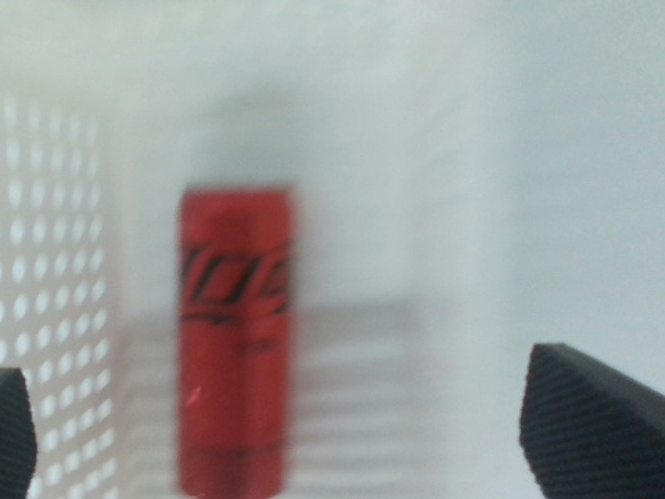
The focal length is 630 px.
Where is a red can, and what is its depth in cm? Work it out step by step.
Location: (236, 318)
Opposite edges: (181, 343), (289, 344)
Span in pixels = sqrt((289 - 181)**2 + (344 - 343)**2) = 108 px
Actual span ~ 4.5 cm
Distance = focal length * actual span / span in pixels = 630 * 4.5 / 108 = 26.2 cm
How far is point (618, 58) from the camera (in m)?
0.294
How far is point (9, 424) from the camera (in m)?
0.108
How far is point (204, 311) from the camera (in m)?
0.248
